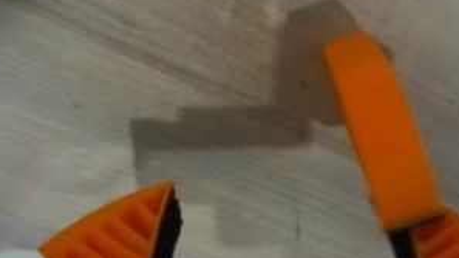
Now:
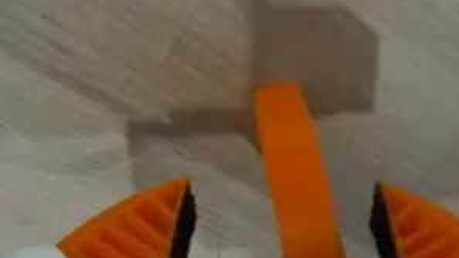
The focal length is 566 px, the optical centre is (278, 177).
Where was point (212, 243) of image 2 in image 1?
[289, 209]
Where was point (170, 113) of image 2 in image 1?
[237, 76]
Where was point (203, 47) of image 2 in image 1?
[264, 4]
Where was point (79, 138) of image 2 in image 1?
[151, 111]
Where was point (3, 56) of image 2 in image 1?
[73, 35]
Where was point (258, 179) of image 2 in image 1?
[330, 138]
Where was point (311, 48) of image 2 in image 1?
out of view
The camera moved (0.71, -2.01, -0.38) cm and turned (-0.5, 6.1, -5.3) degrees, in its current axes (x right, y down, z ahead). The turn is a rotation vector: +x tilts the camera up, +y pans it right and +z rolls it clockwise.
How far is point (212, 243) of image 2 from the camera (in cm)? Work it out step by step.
Same point in image 1: (289, 209)
Lens distortion: small
With the camera's turn undone = (289, 209) rotated by (0.5, -6.1, 5.3) degrees = (226, 202)
Shift in y = 202 - 243 = -41 px
Pixels from centre = 202 - 177 = 25 px
Depth = (focal length · move down - pixels from centre · move ahead) / shift = (566 · (-2.01) - 25 · (-0.38)) / (-41) = (-1137.66 - (-9.5)) / (-41) = -1128.16 / (-41) = 27.5 cm
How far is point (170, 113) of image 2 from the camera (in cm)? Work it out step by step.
Same point in image 1: (237, 76)
Lens distortion: small
With the camera's turn undone = (237, 76) rotated by (0.5, -6.1, 5.3) degrees = (186, 63)
Shift in y = 63 - 113 = -50 px
Pixels from centre = 63 - 177 = -114 px
Depth = (focal length · move down - pixels from centre · move ahead) / shift = (566 · (-2.01) - (-114) · (-0.38)) / (-50) = (-1137.66 - 43.32) / (-50) = -1180.98 / (-50) = 23.6 cm
